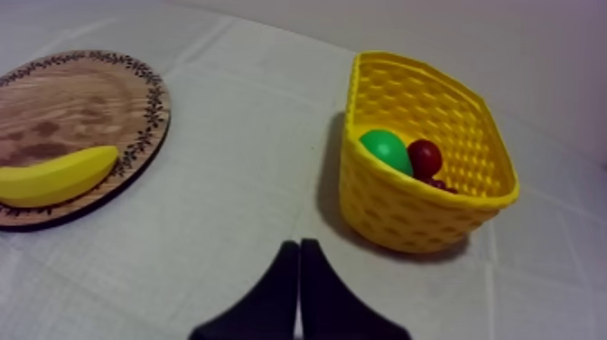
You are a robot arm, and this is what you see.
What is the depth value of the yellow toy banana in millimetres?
238 mm
